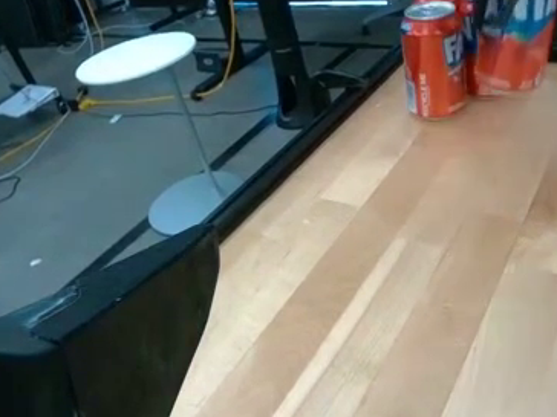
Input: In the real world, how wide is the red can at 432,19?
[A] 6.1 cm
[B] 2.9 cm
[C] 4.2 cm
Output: [A]
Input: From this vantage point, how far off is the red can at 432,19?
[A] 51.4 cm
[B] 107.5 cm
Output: [A]
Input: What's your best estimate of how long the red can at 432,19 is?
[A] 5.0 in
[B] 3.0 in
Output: [A]
